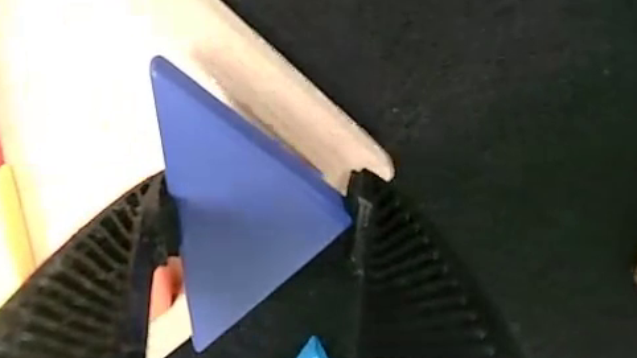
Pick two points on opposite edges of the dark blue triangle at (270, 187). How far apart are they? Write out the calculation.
Real size ≈ 3.1 cm
Opposite edges: (176, 204), (322, 179)
Apparent size = sqrt((322 - 176)^2 + (204 - 179)^2) = 148 px
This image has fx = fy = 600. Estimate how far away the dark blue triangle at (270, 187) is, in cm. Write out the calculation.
Distance = focal length * real size / apparent size = 600 * 3.1 / 148 = 12.6 cm
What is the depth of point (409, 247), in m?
0.10
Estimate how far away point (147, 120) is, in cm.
13.7
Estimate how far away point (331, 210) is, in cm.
12.3
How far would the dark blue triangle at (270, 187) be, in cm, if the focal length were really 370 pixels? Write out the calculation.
Distance = focal length * real size / apparent size = 370 * 3.1 / 148 = 7.8 cm
